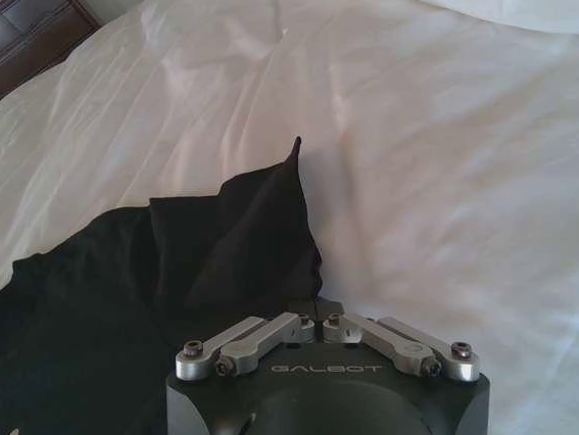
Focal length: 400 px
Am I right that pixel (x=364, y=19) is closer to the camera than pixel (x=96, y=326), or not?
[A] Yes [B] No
B
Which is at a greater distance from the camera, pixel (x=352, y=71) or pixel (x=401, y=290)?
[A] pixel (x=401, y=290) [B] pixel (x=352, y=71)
B
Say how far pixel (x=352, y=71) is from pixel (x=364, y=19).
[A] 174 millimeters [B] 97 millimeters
B
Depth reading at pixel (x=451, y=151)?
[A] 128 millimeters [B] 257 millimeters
B
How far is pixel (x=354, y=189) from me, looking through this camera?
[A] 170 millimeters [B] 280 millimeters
B
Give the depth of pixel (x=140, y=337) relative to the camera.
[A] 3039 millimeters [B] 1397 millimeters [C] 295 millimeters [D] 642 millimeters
C
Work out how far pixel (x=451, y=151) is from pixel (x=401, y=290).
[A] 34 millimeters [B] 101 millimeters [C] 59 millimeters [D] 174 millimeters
B
